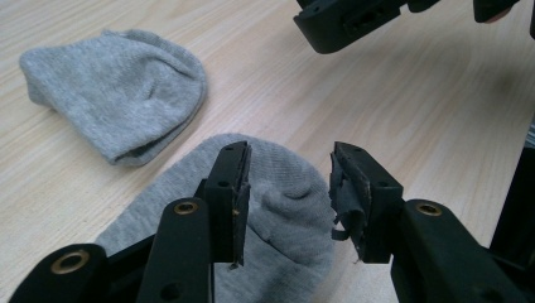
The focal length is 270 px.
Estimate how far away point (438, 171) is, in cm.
14.7
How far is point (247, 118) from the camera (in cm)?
16.1
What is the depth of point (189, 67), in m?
0.16
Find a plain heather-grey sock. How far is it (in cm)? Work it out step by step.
Pixel: (121, 80)
Endpoints: (71, 44), (179, 131)
Size in the image = sqrt((179 - 71)^2 + (131 - 44)^2) = 139 px
True size ≈ 7.6 cm
Depth = focal length * true size / size in the image = 270 * 7.6 / 139 = 14.8 cm
